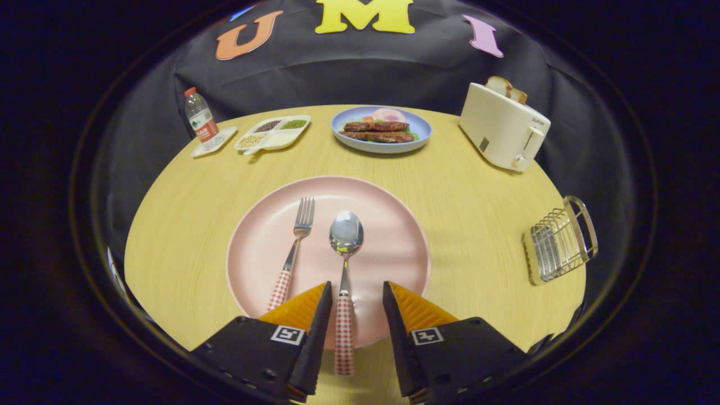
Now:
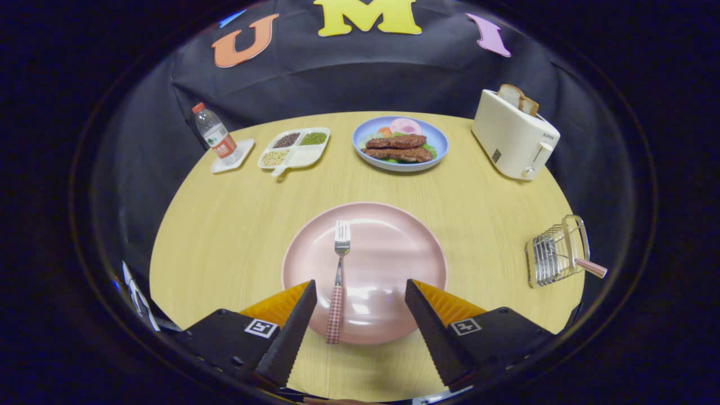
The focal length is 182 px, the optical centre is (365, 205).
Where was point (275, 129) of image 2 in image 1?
[259, 118]
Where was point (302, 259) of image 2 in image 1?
[255, 237]
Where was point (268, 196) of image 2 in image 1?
[238, 176]
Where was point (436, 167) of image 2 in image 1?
[418, 151]
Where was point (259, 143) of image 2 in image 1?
[241, 130]
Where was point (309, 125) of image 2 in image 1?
[291, 114]
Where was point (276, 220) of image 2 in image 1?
[240, 198]
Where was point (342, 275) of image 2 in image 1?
[298, 260]
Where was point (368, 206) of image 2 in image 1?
[336, 181]
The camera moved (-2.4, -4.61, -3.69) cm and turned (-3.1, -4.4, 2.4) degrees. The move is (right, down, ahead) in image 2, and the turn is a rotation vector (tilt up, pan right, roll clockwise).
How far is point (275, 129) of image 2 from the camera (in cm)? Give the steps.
In image 1: (259, 118)
Lens distortion: too large to triangulate
Depth ~ 48.0 cm
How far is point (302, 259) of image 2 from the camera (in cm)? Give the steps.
In image 1: (255, 237)
Lens distortion: too large to triangulate
Depth ~ 22.4 cm
